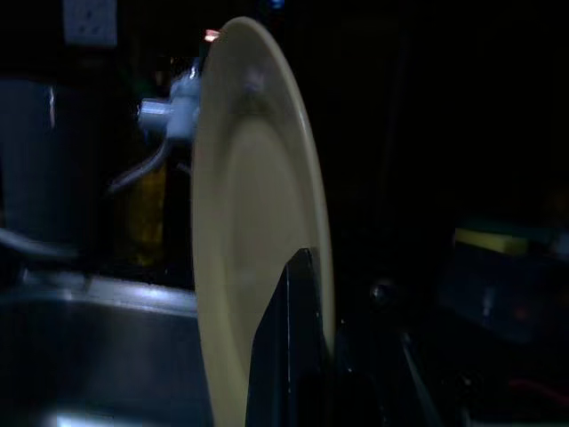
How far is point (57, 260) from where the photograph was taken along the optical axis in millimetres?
464

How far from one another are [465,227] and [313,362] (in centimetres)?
48.6

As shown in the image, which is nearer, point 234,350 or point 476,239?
point 234,350

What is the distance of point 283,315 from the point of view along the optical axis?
74 millimetres

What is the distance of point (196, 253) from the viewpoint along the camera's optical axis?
0.22m

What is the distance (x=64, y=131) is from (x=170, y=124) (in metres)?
0.22

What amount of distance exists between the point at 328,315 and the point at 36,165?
0.49 m

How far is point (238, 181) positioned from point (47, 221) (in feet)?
1.27

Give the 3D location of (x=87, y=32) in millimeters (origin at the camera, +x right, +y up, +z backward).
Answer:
(-292, 262, -532)

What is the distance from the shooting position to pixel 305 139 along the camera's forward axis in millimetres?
78

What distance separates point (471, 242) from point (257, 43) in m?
0.44

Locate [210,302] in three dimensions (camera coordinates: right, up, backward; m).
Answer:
(-0.044, -0.056, -0.213)

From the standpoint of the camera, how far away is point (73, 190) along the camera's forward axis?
46.8 cm

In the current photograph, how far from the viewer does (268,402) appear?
0.06m

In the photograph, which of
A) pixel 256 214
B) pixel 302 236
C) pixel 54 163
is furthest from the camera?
pixel 54 163

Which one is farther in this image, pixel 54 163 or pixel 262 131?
pixel 54 163

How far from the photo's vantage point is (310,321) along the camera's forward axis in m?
0.07

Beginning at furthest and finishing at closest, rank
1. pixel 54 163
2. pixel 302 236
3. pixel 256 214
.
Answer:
pixel 54 163, pixel 256 214, pixel 302 236

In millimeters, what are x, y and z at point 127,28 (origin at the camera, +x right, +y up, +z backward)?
(-230, 266, -526)

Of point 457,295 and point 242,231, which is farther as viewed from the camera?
point 457,295

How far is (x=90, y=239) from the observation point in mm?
502

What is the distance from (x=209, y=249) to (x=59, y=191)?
1.123 feet

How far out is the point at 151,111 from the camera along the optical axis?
12.49 inches
